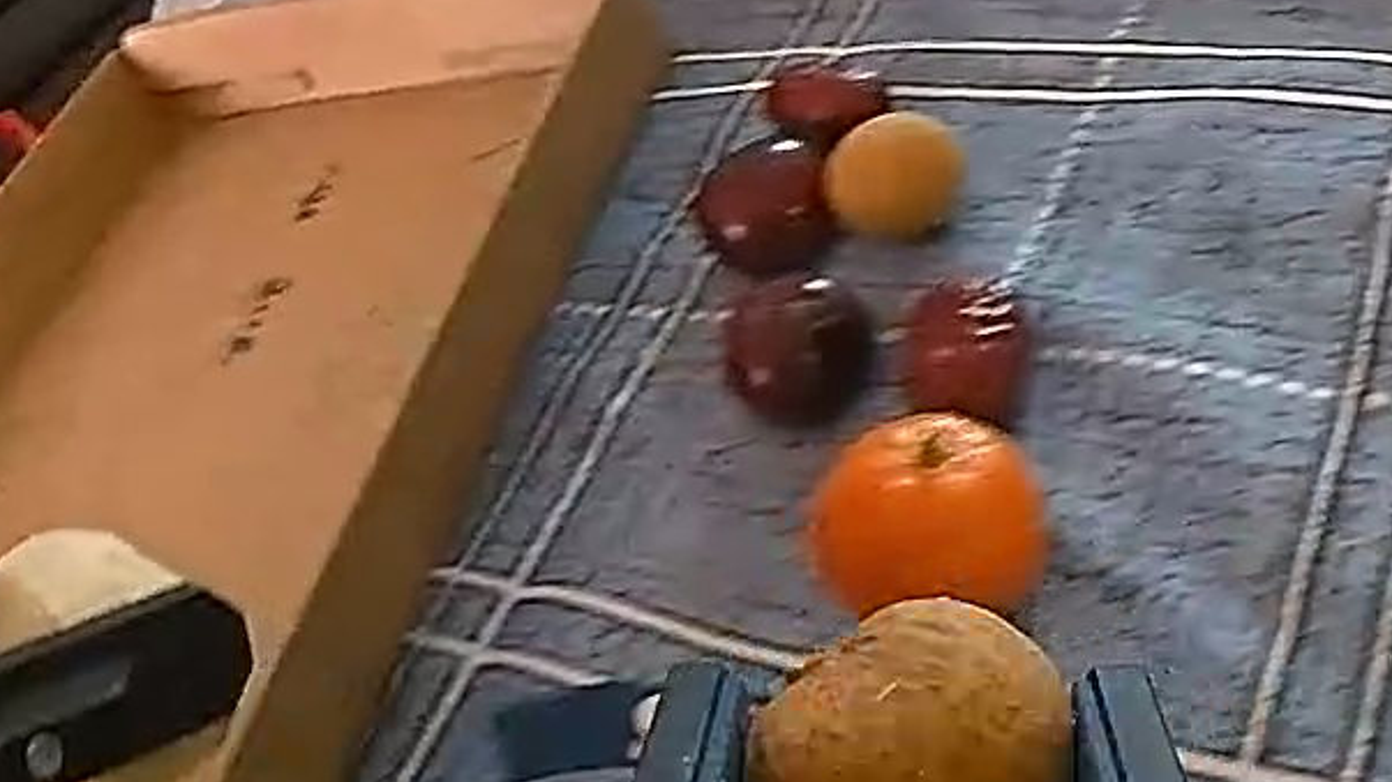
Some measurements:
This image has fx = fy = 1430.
With fake shallow focus locked on the nearest part of the scene, which of the round brown fruit at (x=802, y=342) or the brownish-yellow round fruit at (x=917, y=757) would look crisper? the brownish-yellow round fruit
Which of the brownish-yellow round fruit at (x=917, y=757) or the round brown fruit at (x=802, y=342) leaves more empty space between itself and the bottom of the image? the round brown fruit
If the round brown fruit at (x=802, y=342) is ranked as more distant from the camera than the brownish-yellow round fruit at (x=917, y=757), is that ranking correct or wrong? correct
